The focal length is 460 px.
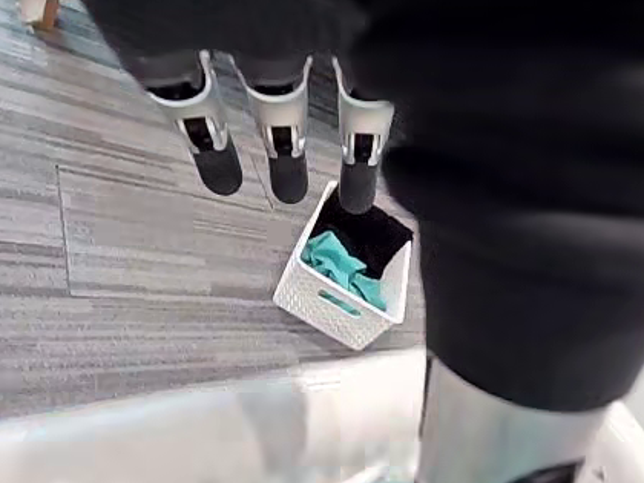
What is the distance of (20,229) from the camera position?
28.35 inches

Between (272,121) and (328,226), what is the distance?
0.884 m

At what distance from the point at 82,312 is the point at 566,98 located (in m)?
0.743

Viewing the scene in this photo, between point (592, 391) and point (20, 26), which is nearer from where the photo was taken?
point (592, 391)

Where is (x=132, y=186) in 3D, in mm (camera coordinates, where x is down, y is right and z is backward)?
(-100, -351, -892)

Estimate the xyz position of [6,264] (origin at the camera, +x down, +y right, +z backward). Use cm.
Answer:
(3.4, -43.8, -67.1)

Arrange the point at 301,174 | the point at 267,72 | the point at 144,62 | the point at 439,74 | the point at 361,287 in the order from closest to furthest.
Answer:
1. the point at 439,74
2. the point at 144,62
3. the point at 267,72
4. the point at 301,174
5. the point at 361,287

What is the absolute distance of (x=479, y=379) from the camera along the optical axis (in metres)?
0.067

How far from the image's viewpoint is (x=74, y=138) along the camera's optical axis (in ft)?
2.942

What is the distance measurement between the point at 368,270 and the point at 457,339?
0.950m

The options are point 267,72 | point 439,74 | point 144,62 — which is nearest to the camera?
point 439,74

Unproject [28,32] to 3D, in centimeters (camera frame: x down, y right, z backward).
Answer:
(-42.5, -60.3, -103.1)

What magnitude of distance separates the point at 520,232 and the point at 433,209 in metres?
0.011

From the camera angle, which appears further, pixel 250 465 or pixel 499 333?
pixel 250 465

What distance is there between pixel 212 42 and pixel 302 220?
3.394ft

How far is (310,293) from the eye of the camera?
813 mm

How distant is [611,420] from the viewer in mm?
175

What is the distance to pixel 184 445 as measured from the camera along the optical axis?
17.1 centimetres

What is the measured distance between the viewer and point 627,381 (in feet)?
0.217

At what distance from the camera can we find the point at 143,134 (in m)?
1.007

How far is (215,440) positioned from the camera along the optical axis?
176mm

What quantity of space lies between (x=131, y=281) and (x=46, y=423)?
63.0cm

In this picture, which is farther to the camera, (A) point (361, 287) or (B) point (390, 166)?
(A) point (361, 287)
